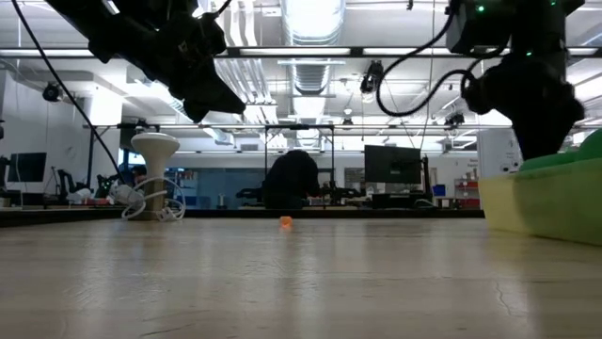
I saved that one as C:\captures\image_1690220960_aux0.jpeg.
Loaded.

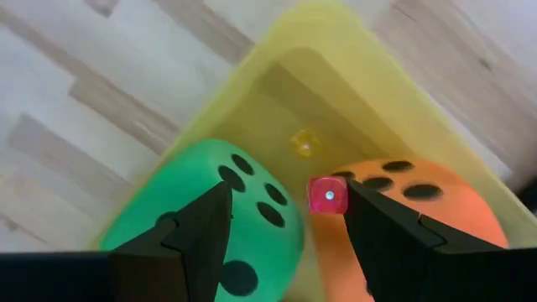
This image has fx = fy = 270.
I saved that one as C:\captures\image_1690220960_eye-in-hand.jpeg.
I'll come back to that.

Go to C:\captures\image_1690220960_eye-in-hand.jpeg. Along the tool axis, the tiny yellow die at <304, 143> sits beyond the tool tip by 76 millimeters.
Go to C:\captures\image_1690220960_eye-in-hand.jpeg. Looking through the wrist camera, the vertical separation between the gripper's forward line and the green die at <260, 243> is 22 millimeters down.
